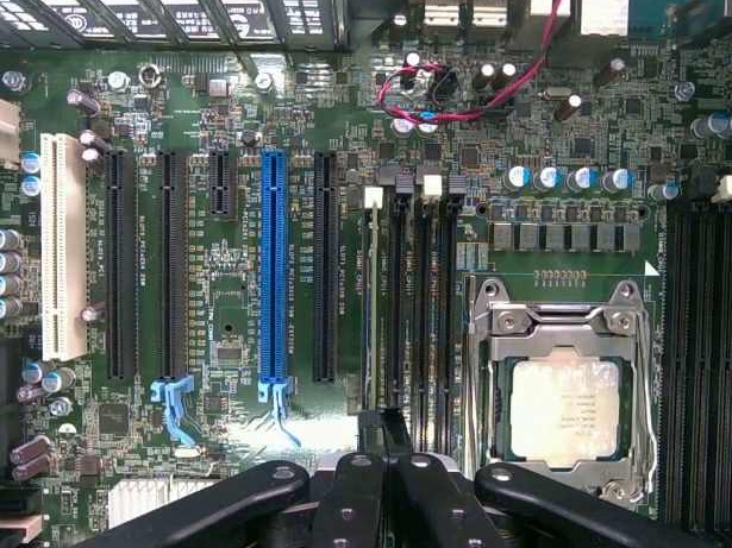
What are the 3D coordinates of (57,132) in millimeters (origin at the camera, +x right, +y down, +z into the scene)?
(-124, -57, 186)

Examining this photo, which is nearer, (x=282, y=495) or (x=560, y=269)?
(x=282, y=495)

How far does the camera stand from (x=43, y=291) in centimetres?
17.4

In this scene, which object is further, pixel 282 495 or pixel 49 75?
pixel 49 75

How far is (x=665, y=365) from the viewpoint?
19.4 cm

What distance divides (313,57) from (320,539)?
173mm

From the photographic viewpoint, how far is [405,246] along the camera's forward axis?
18.9cm

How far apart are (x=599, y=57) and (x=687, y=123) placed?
1.93 inches

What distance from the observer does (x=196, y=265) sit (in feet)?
0.620

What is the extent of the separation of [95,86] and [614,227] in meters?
0.216

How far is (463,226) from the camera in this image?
0.626ft

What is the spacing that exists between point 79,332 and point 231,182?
8.4 cm

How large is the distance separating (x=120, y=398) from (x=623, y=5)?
0.785ft

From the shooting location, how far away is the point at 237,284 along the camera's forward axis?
0.189 meters

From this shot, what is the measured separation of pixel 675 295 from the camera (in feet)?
0.621

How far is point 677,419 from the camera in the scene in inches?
7.58

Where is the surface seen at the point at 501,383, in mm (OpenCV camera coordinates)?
(54, 44, 188)

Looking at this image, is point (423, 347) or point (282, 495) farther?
point (423, 347)

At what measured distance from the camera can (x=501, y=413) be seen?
0.188 m

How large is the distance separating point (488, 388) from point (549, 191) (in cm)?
8.3

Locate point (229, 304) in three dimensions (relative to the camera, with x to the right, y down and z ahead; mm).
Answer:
(-56, 13, 189)
